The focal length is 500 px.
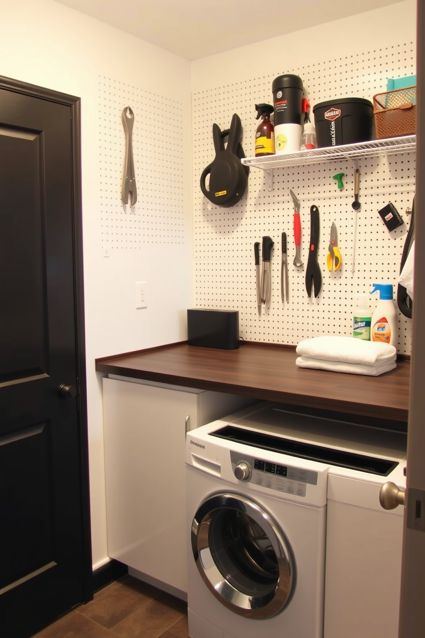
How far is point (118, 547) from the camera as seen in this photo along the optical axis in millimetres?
2209

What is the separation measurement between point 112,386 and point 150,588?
0.91 meters

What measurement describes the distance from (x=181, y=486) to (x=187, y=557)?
0.25 metres

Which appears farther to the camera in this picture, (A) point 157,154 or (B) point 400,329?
(A) point 157,154

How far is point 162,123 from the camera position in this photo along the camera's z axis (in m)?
2.46

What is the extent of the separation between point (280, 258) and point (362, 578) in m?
1.43

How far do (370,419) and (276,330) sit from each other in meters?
0.68

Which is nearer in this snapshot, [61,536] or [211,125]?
[61,536]

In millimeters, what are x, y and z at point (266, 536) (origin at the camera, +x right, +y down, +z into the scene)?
(181, 733, 1700)

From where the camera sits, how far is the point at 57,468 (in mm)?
2008

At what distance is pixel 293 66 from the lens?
2283 mm

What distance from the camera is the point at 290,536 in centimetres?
150

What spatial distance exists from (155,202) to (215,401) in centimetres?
105

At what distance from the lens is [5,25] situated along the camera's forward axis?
5.80 feet

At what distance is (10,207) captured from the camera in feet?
5.88

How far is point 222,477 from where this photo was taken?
165 centimetres

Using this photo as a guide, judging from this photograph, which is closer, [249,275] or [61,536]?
[61,536]

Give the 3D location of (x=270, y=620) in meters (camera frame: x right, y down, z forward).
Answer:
(0.18, 0.94, 1.58)

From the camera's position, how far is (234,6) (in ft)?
6.68

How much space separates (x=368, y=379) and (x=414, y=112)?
976 millimetres

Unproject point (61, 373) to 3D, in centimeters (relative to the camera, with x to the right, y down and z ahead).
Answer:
(-60, 22, 200)
